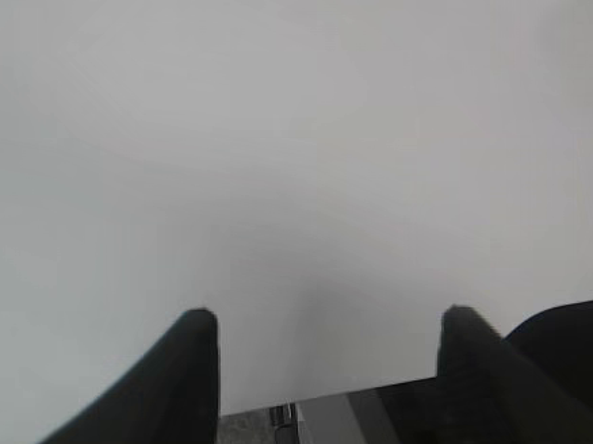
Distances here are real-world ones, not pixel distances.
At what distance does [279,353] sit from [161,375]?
24.8 cm

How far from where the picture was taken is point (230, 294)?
1.099 feet

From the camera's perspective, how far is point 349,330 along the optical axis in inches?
13.39

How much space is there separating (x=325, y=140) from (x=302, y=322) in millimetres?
93

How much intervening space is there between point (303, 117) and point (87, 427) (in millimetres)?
262

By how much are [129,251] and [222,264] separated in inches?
1.80

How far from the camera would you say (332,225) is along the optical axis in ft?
1.104

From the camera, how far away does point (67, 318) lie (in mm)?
331

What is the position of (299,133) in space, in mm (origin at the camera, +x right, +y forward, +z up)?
(2, 332, 45)

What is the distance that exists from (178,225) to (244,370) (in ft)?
0.259

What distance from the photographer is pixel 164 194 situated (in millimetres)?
330

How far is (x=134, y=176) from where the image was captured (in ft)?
1.078

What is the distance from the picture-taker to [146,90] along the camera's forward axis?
0.326 metres

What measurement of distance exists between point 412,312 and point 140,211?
0.146m

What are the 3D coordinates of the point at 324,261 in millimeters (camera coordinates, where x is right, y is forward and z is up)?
(14, 337, -20)

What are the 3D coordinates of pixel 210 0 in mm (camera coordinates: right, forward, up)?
(-42, 324, 109)

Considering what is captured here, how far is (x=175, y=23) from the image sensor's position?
0.324m

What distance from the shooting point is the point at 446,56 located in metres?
0.333
